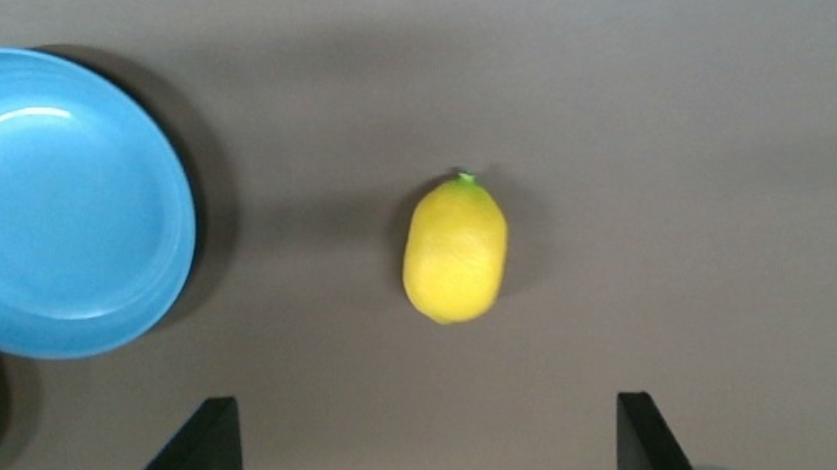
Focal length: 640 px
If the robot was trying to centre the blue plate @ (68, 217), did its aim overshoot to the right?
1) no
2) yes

2

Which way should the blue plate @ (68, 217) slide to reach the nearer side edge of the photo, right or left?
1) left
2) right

1

